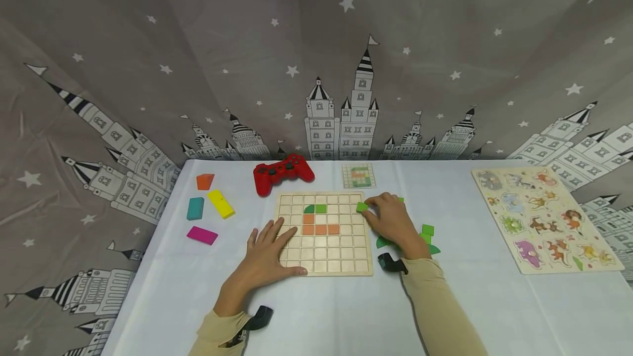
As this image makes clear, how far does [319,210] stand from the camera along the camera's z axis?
1.921 ft

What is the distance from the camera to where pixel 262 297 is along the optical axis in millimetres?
469

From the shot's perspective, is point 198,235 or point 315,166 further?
point 315,166

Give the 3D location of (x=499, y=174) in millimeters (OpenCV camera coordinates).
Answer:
(468, -12, 648)

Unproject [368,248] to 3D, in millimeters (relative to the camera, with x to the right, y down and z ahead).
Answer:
(93, 176, 536)

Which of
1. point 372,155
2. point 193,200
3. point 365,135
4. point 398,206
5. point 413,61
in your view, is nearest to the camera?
point 413,61

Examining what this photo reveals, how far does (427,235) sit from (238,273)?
417mm

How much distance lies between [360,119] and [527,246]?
1.651 ft

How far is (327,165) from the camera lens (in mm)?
681

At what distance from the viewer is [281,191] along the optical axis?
61.9 centimetres

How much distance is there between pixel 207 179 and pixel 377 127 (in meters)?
0.476

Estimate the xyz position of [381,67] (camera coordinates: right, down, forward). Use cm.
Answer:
(10.9, -24.7, 47.9)

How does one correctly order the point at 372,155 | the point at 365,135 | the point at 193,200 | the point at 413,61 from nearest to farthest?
the point at 413,61
the point at 193,200
the point at 365,135
the point at 372,155

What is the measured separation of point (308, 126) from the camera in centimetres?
63.3

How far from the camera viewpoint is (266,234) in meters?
0.529

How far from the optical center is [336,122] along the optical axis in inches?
24.89

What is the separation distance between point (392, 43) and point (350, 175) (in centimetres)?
35.0

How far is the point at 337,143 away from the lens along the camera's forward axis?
27.10 inches

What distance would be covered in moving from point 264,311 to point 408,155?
59.3 centimetres

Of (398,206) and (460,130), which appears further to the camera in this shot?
(460,130)

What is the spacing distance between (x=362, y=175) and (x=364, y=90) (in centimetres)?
24.1

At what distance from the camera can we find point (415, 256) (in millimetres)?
453

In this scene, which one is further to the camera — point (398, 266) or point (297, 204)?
point (297, 204)
